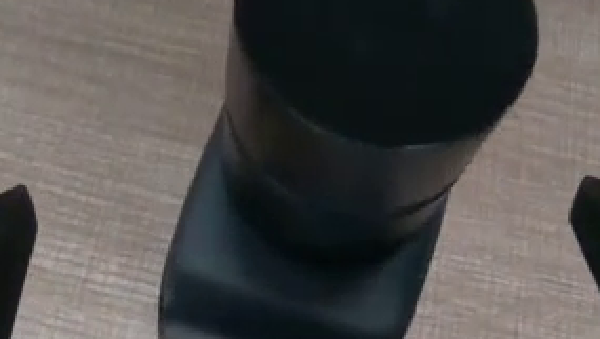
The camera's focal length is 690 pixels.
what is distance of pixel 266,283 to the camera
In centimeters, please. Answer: 9.3 cm, roughly.
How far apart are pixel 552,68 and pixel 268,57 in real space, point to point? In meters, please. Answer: Close to 0.195 m.
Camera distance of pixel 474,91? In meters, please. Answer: It's 0.072 m away.
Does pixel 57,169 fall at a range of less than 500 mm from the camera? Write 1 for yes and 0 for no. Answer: 1
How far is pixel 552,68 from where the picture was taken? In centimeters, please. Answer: Approximately 24.3 cm.
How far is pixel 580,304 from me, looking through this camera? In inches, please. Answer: 8.2 in or so.
